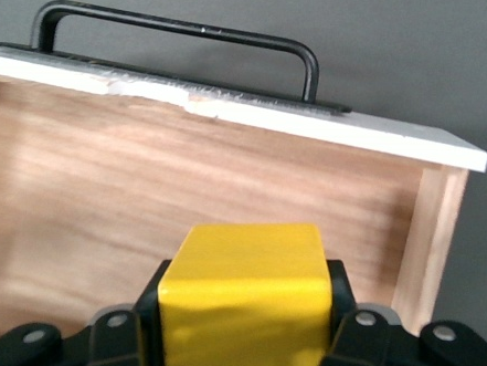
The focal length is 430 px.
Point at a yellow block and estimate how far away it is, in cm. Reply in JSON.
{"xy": [244, 290], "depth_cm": 12.3}
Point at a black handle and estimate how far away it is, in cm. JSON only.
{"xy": [51, 13], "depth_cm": 24.1}
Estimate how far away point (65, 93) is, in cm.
28.3
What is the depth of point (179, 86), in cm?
22.5
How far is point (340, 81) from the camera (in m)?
0.368
